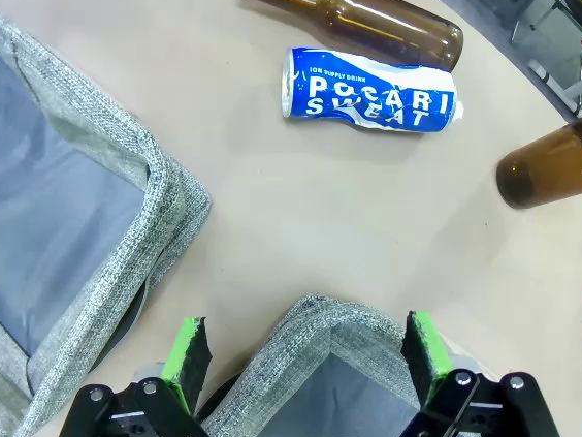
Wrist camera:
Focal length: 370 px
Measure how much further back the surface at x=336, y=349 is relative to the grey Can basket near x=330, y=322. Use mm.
Around 73 millimetres
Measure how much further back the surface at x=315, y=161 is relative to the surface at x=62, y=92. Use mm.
Around 122 millimetres
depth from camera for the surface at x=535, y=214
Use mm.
Around 302 millimetres
